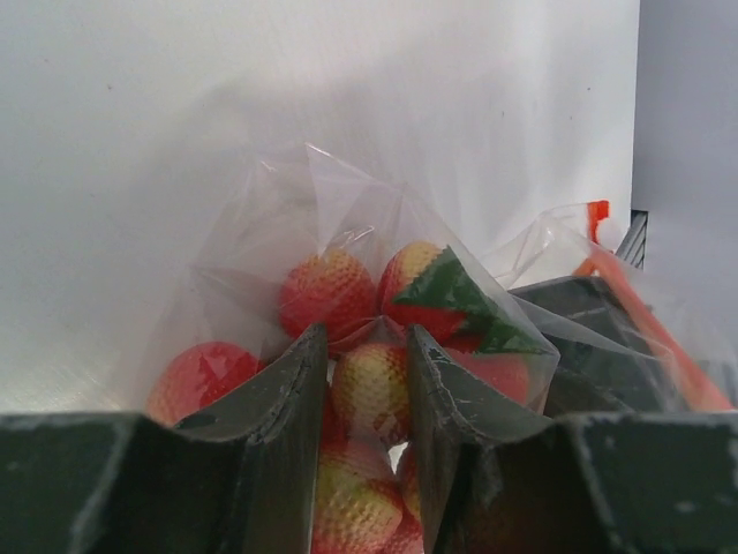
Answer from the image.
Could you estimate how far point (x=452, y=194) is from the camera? Point (x=452, y=194) sits about 248 millimetres away.
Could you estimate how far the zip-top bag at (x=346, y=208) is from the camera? The zip-top bag at (x=346, y=208) sits about 189 millimetres away.
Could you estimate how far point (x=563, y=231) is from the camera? Point (x=563, y=231) sits about 377 millimetres away.
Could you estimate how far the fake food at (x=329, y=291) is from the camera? The fake food at (x=329, y=291) sits about 145 millimetres away.
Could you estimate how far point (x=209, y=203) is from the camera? Point (x=209, y=203) sits about 143 millimetres away.
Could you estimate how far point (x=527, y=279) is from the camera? Point (x=527, y=279) sits about 335 millimetres away.
